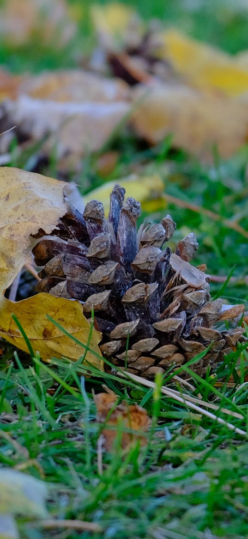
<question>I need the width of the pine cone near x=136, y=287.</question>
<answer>About 44 millimeters.</answer>
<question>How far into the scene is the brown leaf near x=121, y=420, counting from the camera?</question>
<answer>About 214 millimeters.</answer>
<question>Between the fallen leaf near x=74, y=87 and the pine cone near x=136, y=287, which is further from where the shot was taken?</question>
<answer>The fallen leaf.</answer>
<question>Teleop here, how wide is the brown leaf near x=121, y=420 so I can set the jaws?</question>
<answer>About 18 millimeters.</answer>
